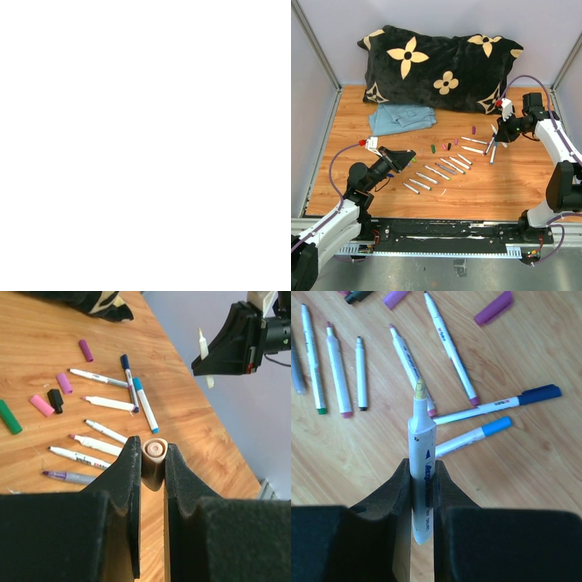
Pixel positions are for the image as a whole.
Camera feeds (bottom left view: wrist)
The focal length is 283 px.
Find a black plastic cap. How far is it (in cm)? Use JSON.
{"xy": [55, 400], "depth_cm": 36.7}
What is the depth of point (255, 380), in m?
0.809
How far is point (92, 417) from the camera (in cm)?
41.9
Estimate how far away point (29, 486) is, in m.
0.290
